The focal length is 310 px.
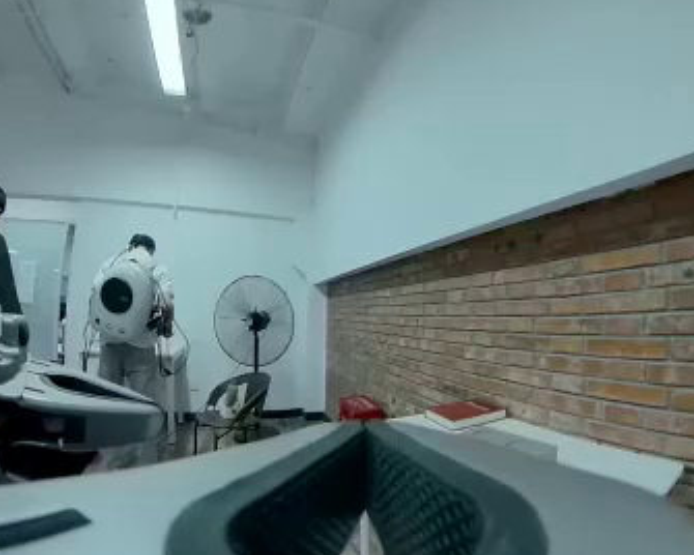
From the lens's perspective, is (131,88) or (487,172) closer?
(487,172)

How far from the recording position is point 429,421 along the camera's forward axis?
98.6cm

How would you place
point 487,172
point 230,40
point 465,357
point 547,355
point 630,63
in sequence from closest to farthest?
point 630,63 → point 547,355 → point 487,172 → point 465,357 → point 230,40

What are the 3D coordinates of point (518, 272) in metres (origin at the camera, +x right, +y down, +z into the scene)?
(0.579, -0.013, 0.964)

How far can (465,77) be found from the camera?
3.365 ft

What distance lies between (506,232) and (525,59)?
58.9 cm

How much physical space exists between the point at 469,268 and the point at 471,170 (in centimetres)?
40.0

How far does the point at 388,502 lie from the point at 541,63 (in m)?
1.069

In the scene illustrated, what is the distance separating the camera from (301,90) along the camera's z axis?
8.262 ft

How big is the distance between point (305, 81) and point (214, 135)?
4.036 ft

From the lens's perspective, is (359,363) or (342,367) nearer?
(359,363)

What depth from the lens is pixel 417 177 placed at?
135.4 centimetres

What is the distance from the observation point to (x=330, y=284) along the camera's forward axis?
9.883ft

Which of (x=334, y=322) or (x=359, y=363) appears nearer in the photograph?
(x=359, y=363)

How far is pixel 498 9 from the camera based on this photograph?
0.823 meters

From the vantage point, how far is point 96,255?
2618 millimetres

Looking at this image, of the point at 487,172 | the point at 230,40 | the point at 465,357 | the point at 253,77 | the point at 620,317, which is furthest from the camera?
the point at 253,77

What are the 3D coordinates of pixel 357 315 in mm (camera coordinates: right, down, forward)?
(76, 289, 2337)

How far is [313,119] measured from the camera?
2970mm

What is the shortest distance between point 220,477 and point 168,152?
360.2 centimetres

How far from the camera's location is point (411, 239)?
4.556ft

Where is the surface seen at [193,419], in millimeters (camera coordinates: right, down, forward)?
(-1465, 1351, 2732)

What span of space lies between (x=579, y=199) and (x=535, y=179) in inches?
5.26
